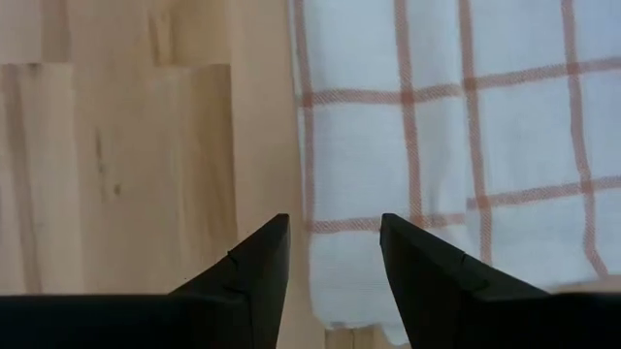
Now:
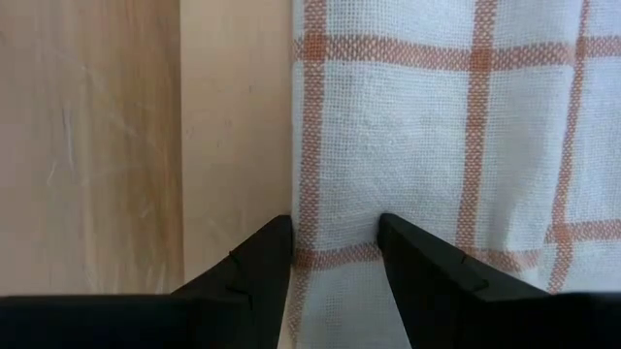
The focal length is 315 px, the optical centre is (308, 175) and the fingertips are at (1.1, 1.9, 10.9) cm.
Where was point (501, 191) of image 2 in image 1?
[433, 177]
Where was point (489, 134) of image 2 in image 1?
[420, 141]
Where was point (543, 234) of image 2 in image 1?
[464, 202]
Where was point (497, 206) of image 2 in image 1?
[432, 187]
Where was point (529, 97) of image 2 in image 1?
[438, 117]
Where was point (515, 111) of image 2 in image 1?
[432, 126]
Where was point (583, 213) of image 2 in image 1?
[497, 188]
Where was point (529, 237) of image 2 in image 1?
[453, 205]
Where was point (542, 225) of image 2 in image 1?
[461, 197]
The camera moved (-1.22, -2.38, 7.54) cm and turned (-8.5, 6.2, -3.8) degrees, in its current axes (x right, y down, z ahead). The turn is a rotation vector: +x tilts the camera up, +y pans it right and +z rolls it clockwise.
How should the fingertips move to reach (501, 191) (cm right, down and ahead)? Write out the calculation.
In image 1: (433, 177)
Lens distortion: small
With the camera's turn undone = (433, 177) rotated by (8.5, -6.2, 3.8) degrees = (397, 138)
Shift in x = 397 − 501 = -104 px
Pixels from centre = 397 − 308 = 89 px
Depth = (focal length × move right − pixels from centre × move ahead) / shift = (315 × (-1.22) − 89 × 7.54) / (-104) = (-384.3 − 671.06) / (-104) = -1055.36 / (-104) = 10.1 cm
Right of the camera = (x − centre x) × depth / focal length = (501 − 308) × 10.1 / 315 = 6.2 cm
Down from the camera = (y − centre y) × depth / focal length = (191 − 175) × 10.1 / 315 = 0.5 cm
From the fingertips = (right, down, depth) − fingertips = (6.2, 0.5, 10.1) − (1.1, 1.9, 10.9) = (5.1, -1.4, -0.8) cm
Between the fingers? no
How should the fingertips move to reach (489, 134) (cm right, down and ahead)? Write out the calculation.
In image 1: (420, 141)
Lens distortion: small
With the camera's turn undone = (420, 141) rotated by (8.5, -6.2, 3.8) degrees = (389, 101)
Shift in x = 389 − 489 = -100 px
Pixels from centre = 389 − 308 = 81 px
Depth = (focal length × move right − pixels from centre × move ahead) / shift = (315 × (-1.22) − 81 × 7.54) / (-100) = (-384.3 − 610.74) / (-100) = -995.04 / (-100) = 10.0 cm
Right of the camera = (x − centre x) × depth / focal length = (489 − 308) × 10.0 / 315 = 5.7 cm
Down from the camera = (y − centre y) × depth / focal length = (134 − 175) × 10.0 / 315 = -1.3 cm
From the fingertips = (right, down, depth) − fingertips = (5.7, -1.3, 10.0) − (1.1, 1.9, 10.9) = (4.6, -3.2, -0.9) cm
Between the fingers? no
